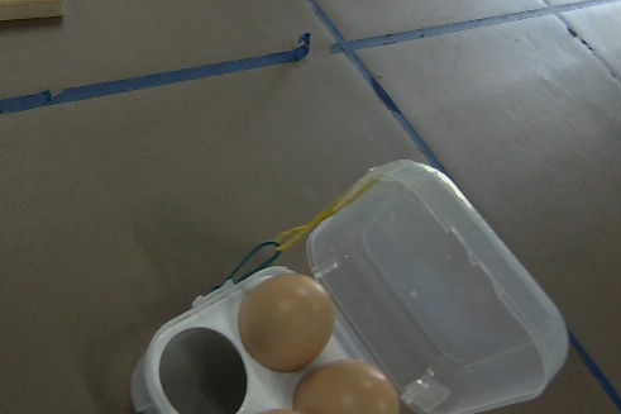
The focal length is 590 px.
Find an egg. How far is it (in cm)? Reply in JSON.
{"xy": [287, 312], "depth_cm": 26.8}
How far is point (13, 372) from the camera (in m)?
0.258
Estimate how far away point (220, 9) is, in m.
0.470
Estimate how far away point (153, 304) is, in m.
0.303
